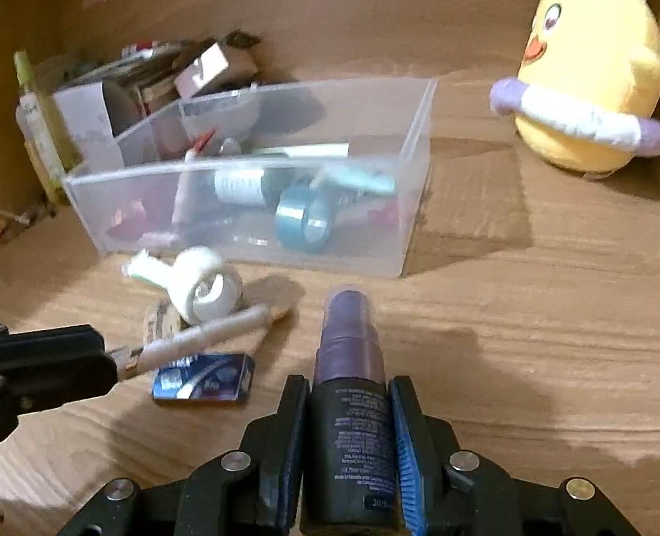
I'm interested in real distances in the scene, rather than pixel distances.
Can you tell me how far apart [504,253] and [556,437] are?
4.71 inches

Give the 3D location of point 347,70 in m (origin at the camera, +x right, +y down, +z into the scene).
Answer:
(0.019, -0.228, 0.404)

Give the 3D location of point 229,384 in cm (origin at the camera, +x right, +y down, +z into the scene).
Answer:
(-4.7, 5.3, 16.8)

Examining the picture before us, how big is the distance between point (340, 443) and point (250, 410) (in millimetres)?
84

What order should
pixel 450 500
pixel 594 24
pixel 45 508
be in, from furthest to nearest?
pixel 594 24
pixel 45 508
pixel 450 500

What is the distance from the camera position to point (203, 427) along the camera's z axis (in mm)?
158

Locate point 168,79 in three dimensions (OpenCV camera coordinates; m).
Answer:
(-0.187, -0.221, 0.382)

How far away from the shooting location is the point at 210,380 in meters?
0.171

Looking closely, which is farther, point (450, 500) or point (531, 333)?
point (531, 333)

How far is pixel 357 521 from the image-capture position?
0.074 m

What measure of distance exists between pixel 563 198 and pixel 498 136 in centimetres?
12.6

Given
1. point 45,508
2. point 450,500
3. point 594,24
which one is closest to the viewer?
point 450,500

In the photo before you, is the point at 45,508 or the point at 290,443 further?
the point at 45,508

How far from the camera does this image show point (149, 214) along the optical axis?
242mm

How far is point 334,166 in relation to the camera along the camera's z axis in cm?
17.5

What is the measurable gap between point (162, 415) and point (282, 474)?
0.119 meters

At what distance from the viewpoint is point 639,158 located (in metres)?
0.287

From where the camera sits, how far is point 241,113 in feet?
1.120

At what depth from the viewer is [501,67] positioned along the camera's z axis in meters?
0.347

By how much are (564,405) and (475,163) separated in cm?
23.1

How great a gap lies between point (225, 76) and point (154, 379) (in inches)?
13.22

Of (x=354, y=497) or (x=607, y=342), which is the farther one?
(x=607, y=342)

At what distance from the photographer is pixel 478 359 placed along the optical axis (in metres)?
0.164
